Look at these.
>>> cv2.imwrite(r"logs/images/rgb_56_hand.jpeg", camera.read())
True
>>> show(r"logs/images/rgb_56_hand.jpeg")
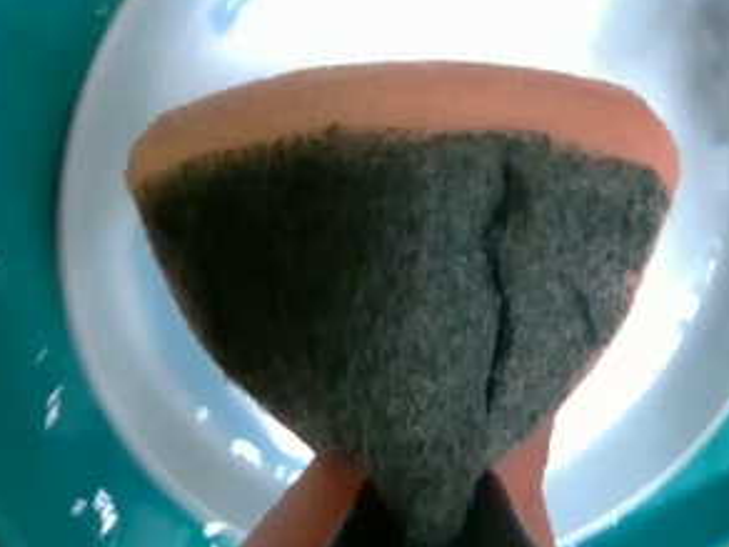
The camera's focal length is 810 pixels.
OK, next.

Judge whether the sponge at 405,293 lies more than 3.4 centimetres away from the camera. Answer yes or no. yes
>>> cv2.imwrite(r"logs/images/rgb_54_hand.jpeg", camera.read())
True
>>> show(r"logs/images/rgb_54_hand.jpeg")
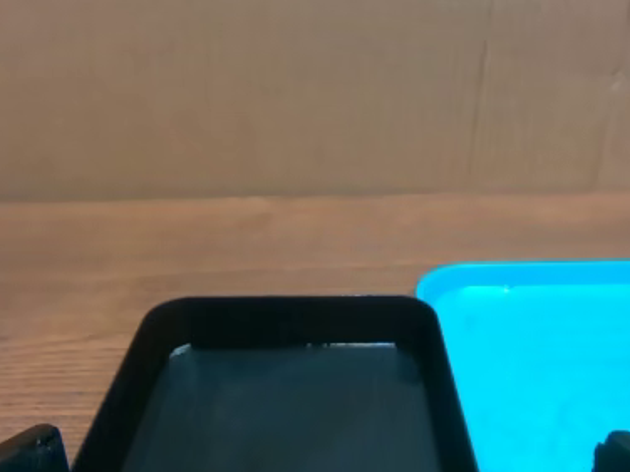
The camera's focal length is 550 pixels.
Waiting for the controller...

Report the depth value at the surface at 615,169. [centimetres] 60.4 centimetres
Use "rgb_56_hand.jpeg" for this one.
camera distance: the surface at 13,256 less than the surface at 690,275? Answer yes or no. yes
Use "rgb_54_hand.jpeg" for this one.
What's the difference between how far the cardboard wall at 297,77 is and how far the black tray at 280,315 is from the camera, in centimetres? 19.3 centimetres
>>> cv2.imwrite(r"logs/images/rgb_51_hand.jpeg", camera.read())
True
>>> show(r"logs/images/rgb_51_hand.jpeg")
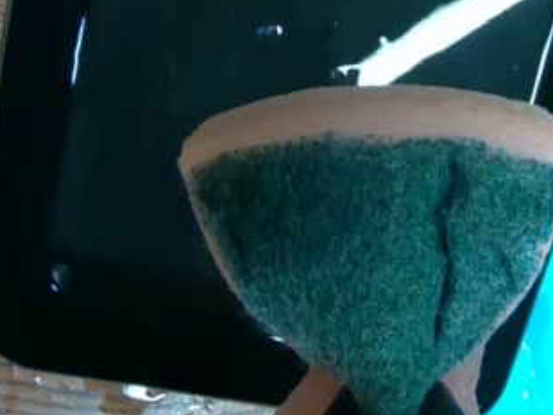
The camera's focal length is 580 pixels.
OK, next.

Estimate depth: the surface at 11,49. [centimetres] 18.5 centimetres
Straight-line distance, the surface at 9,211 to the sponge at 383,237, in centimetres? 17.4 centimetres
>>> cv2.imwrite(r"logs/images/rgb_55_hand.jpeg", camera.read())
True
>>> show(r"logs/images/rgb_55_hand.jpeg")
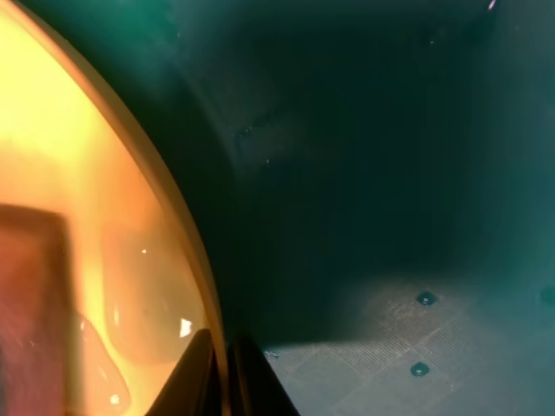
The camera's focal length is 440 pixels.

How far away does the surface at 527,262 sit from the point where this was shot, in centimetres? 8.5 centimetres
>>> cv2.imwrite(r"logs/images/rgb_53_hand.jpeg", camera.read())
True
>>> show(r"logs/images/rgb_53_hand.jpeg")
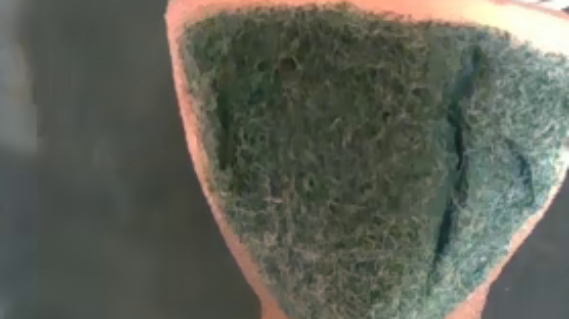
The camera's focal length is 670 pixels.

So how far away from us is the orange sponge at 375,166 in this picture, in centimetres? 8.3 centimetres
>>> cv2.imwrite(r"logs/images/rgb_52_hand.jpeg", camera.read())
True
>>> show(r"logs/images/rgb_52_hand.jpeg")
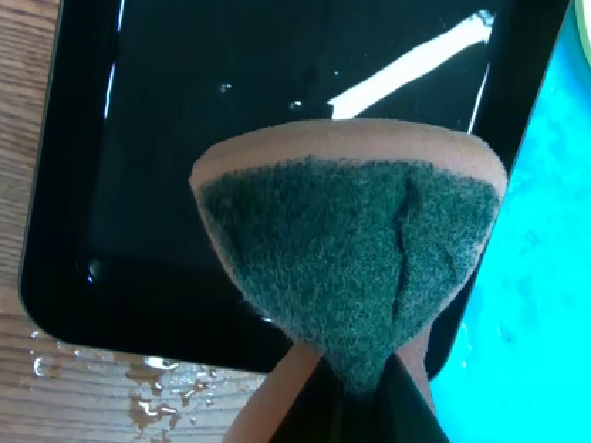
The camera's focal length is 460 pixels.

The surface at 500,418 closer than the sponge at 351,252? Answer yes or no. no
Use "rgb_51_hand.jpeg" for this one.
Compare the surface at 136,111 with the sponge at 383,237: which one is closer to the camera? the sponge at 383,237
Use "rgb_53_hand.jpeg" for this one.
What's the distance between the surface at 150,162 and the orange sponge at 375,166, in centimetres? 10.1 centimetres
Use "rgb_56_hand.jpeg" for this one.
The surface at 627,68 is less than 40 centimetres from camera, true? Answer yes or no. yes
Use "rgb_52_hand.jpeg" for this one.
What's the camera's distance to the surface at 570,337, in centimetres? 25.5 centimetres
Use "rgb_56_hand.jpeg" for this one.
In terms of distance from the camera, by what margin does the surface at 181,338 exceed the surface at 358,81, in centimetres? 11.6 centimetres
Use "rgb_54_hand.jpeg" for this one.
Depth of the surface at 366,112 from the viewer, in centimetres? 57.4 centimetres
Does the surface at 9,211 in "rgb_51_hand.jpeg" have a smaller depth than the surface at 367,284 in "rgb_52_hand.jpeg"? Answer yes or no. no
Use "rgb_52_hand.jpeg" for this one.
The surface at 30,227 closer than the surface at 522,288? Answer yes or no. yes
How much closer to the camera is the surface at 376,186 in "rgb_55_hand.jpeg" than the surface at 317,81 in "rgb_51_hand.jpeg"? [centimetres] 13.6 centimetres
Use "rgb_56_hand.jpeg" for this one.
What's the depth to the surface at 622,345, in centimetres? 23.1 centimetres
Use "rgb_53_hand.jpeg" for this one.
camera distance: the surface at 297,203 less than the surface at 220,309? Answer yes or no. yes
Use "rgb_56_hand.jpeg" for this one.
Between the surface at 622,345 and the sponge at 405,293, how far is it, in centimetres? 16.9 centimetres
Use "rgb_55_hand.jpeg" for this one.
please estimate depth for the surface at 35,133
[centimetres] 8.5 centimetres
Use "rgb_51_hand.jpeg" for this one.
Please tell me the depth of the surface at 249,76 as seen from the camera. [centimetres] 22.2 centimetres
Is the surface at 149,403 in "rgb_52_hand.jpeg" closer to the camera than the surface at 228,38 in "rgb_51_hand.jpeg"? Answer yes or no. no
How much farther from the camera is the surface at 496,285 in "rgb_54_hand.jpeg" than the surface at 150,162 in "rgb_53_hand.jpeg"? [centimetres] 26.0 centimetres
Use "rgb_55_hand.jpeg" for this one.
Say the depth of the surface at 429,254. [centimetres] 8.7 centimetres
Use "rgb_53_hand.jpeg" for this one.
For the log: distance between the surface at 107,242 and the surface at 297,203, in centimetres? 10.9 centimetres
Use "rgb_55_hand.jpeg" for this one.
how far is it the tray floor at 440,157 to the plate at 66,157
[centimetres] 7.3 centimetres
